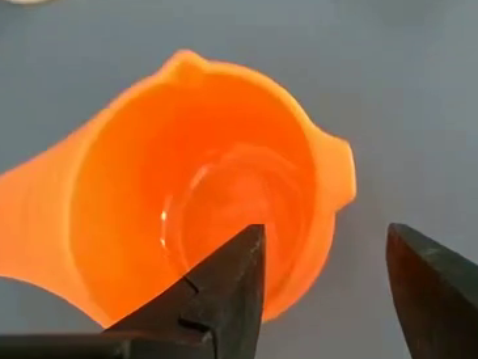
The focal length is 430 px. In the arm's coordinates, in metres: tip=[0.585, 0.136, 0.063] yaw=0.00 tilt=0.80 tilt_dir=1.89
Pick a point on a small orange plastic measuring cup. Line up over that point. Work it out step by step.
Small orange plastic measuring cup: pixel (201, 159)
Going straight down, the gripper lands at: (362, 274)
Offset right in the picture ≈ -0.049 m
Offset up in the picture ≈ 0.037 m
Picture right, in the arm's axes = (cos(yaw), sin(yaw)) = (cos(0.00), sin(0.00)) = (1.000, 0.000)
Picture up, in the arm's axes = (-sin(yaw), cos(yaw)) = (0.000, 1.000)
Move = offset right × picture right + offset up × picture up = -0.049 × (1.000, 0.000) + 0.037 × (0.000, 1.000) = (-0.049, 0.037) m
New position = tip + move = (0.585, 0.136) + (-0.049, 0.037) = (0.536, 0.173) m
Distance to move = √((-0.049)² + 0.037²) = 0.061 m
Lined up before the move (within 0.02 m)? 0.061 ≥ 0.02, so no
